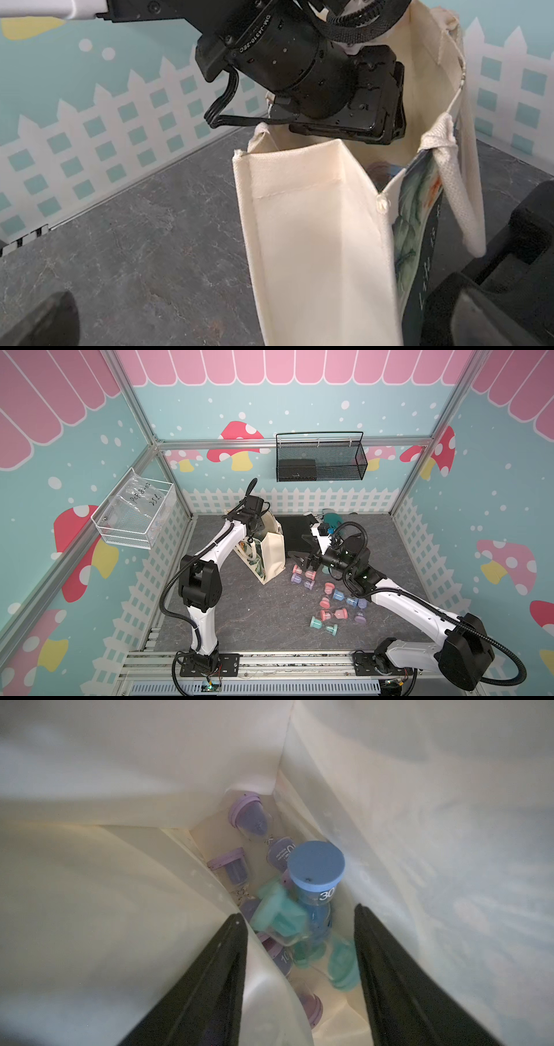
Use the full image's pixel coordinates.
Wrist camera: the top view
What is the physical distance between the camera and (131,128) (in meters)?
0.705

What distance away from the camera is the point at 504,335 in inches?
3.33

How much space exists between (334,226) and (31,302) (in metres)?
0.472

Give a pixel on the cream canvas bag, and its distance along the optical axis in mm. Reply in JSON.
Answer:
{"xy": [321, 276], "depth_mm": 269}

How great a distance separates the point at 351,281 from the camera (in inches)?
10.27

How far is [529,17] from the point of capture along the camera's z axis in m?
0.487

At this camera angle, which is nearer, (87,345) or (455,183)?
(455,183)

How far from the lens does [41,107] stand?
1.989ft

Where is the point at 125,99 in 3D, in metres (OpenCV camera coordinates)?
(-0.274, -0.126, 0.674)

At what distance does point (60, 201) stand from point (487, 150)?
71.3cm

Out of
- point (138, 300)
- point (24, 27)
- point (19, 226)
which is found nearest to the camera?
point (138, 300)

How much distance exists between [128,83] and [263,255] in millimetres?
519

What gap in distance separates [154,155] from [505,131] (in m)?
0.615

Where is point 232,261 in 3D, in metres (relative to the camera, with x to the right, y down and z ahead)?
(-0.059, 0.101, 0.519)

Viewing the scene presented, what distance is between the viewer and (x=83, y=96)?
63.2cm

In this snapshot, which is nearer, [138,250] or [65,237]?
[138,250]

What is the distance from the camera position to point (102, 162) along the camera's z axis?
0.705 meters

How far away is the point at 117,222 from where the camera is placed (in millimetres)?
609
